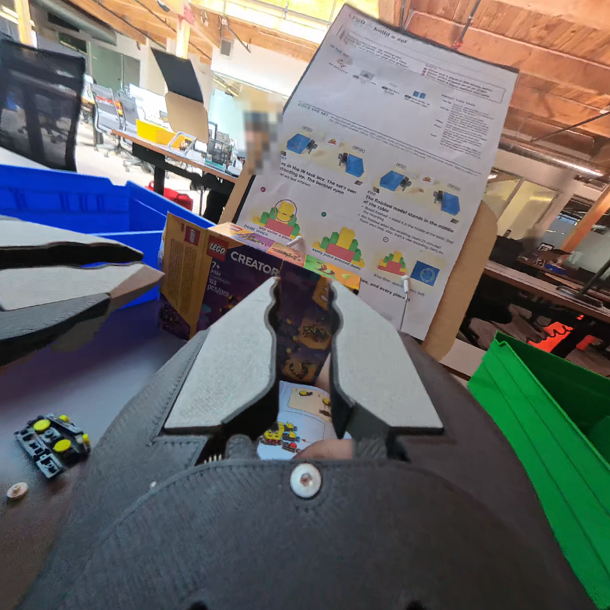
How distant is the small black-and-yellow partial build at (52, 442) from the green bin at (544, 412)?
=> I get 43.1 centimeters.
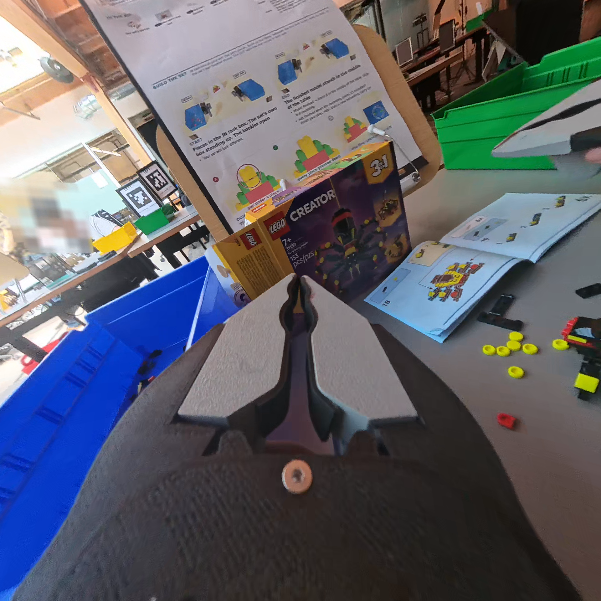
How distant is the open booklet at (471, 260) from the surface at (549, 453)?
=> I get 17.0 centimeters.
